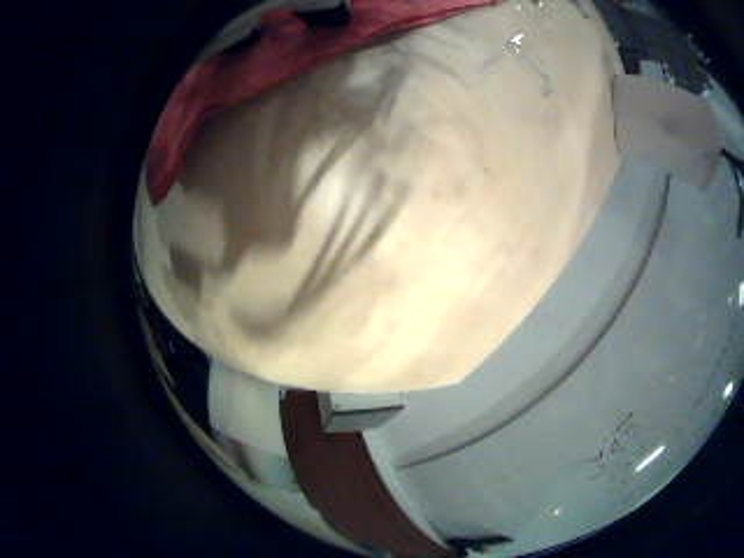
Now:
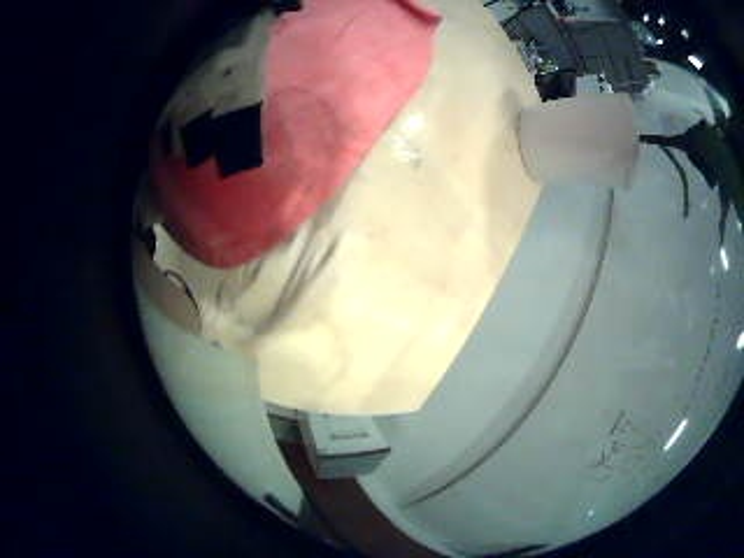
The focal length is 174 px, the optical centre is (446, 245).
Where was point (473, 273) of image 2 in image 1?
[560, 240]
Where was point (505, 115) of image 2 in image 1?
[605, 75]
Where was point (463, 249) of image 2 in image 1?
[562, 211]
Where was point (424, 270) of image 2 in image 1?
[526, 229]
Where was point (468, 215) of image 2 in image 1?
[574, 171]
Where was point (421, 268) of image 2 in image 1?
[525, 225]
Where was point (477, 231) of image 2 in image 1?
[576, 192]
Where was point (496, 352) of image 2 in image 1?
[528, 324]
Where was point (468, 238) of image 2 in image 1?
[568, 198]
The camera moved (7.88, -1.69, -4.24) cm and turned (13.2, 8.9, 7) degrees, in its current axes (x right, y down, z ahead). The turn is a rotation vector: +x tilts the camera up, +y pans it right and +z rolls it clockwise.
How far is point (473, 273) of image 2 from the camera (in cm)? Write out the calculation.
In image 1: (560, 240)
Lens distortion: too large to triangulate
Depth ≈ 27.3 cm
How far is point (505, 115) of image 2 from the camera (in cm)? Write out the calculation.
In image 1: (605, 75)
Lens distortion: too large to triangulate
Depth ≈ 24.9 cm
